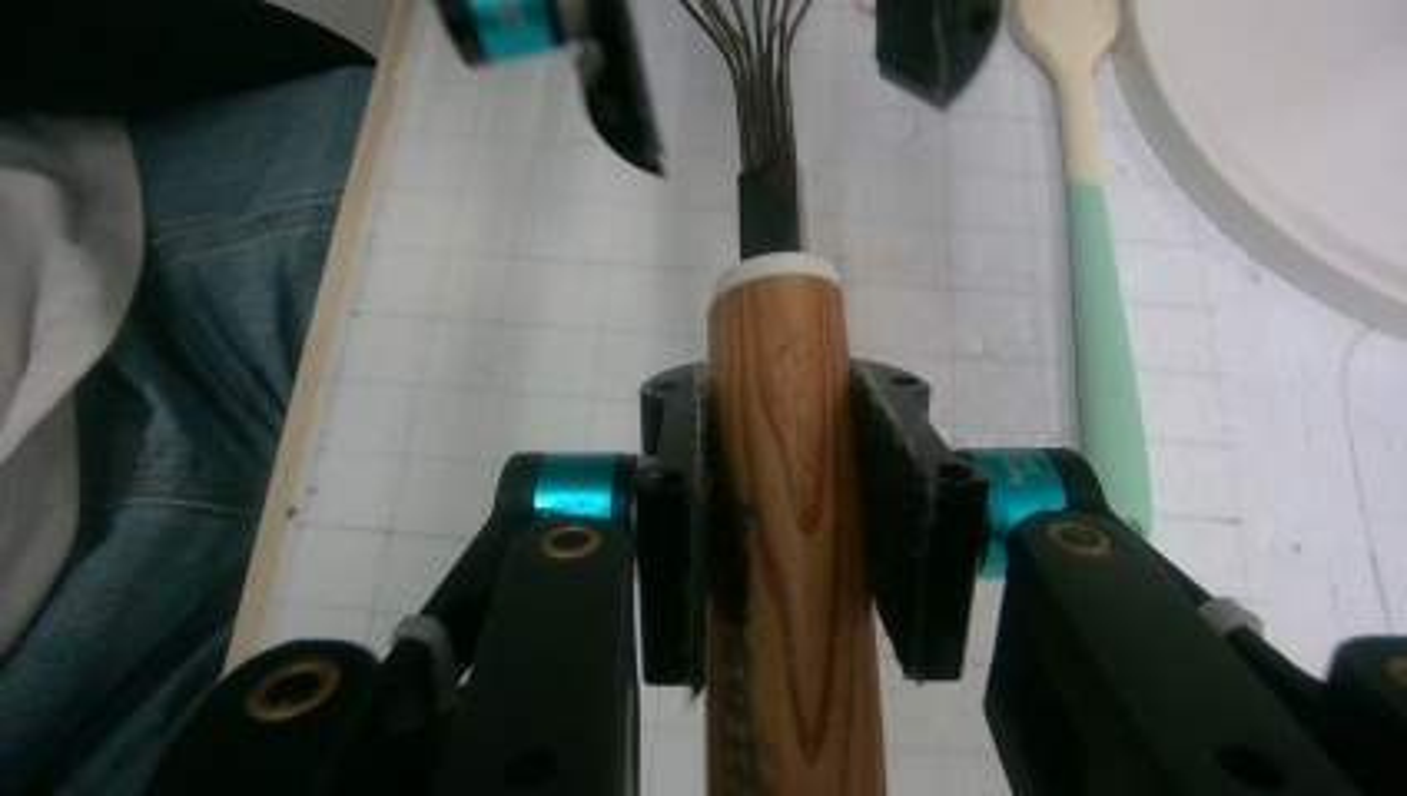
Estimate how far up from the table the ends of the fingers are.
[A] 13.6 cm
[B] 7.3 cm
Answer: B
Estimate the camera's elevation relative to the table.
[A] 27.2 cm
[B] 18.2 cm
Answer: B
